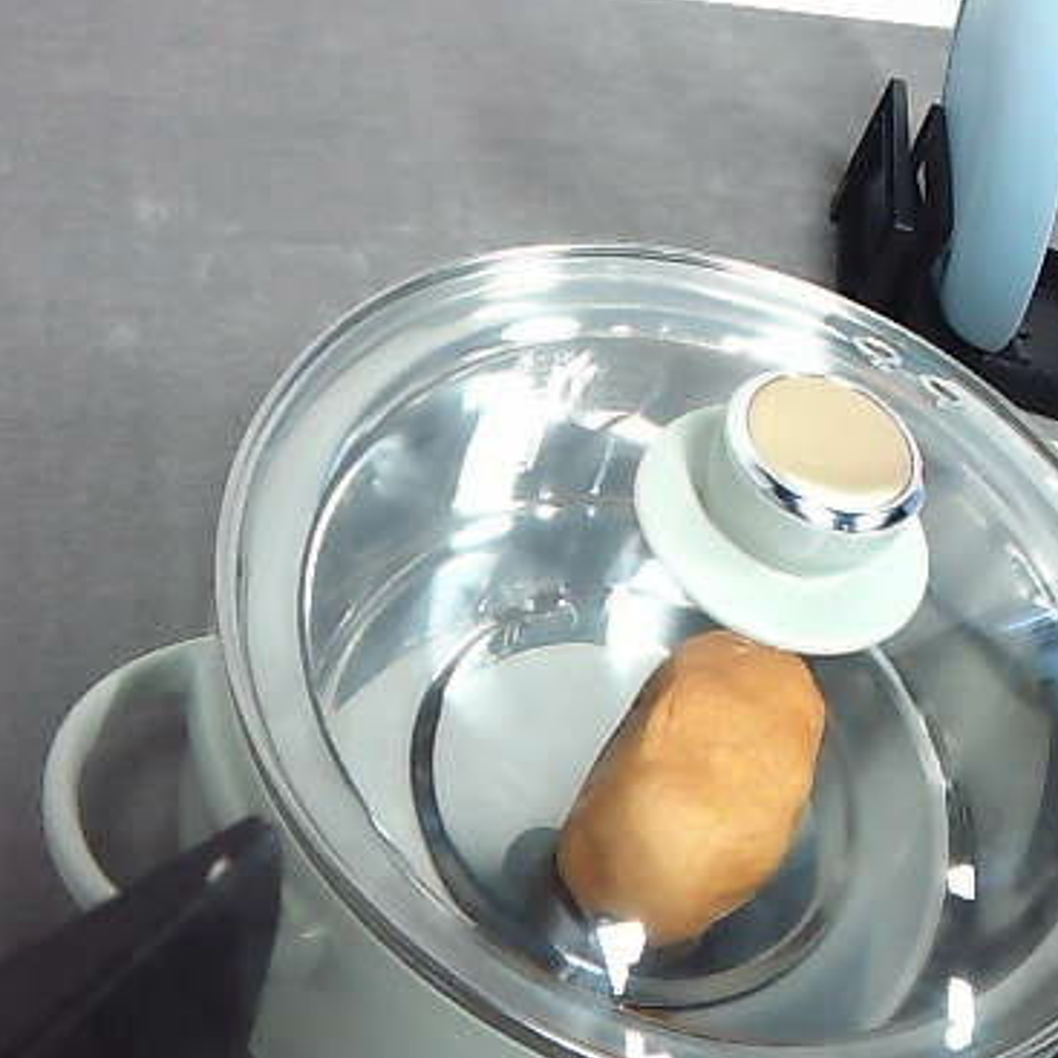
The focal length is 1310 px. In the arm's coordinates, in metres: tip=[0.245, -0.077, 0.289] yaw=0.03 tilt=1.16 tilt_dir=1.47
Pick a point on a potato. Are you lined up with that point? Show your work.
Potato: at (693, 785)
Going straight down, the gripper lands: below the image
Gap right in the image ≈ 0.041 m
Gap up in the image ≈ 0.118 m
Image right, in the arm's axes = (cos(yaw), sin(yaw)) = (cos(0.03), sin(0.03)) = (1.000, 0.030)
Image up, in the arm's axes = (-sin(yaw), cos(yaw)) = (-0.030, 1.000)
Move = gap right × image right + gap up × image up = 0.041 × (1.000, 0.030) + 0.118 × (-0.030, 1.000) = (0.037, 0.119) m
Goal = tip + move = (0.245, -0.077) + (0.037, 0.119) = (0.282, 0.042) m
Distance to move = √(0.037² + 0.119²) = 0.125 m
Lined up (within 0.02 m)? 0.125 ≥ 0.02, so no
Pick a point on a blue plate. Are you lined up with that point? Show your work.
Blue plate: at (1013, 96)
Going straight down, the gripper lands: below the image
Gap right in the image ≈ 0.148 m
Gap up in the image ≈ 0.407 m
Image right, in the arm's axes = (cos(yaw), sin(yaw)) = (cos(0.03), sin(0.03)) = (1.000, 0.030)
Image up, in the arm's axes = (-sin(yaw), cos(yaw)) = (-0.030, 1.000)
Move = gap right × image right + gap up × image up = 0.148 × (1.000, 0.030) + 0.407 × (-0.030, 1.000) = (0.136, 0.411) m
Goal = tip + move = (0.245, -0.077) + (0.136, 0.411) = (0.381, 0.334) m
Distance to move = √(0.136² + 0.411²) = 0.433 m
Lined up (within 0.02 m)? 0.433 ≥ 0.02, so no
